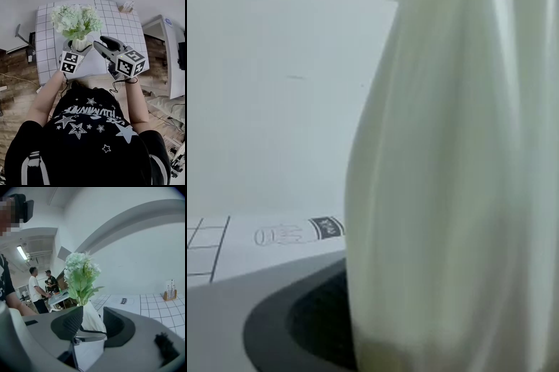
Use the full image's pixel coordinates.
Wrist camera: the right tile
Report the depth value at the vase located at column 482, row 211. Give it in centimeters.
Roughly 5.6 cm

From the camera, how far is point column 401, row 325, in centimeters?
Roughly 7.7 cm

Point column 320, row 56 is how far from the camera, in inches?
Roughly 20.4 in

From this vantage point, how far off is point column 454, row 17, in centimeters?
Roughly 5.4 cm

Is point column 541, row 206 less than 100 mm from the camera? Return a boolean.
True

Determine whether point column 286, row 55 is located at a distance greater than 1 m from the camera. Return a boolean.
False

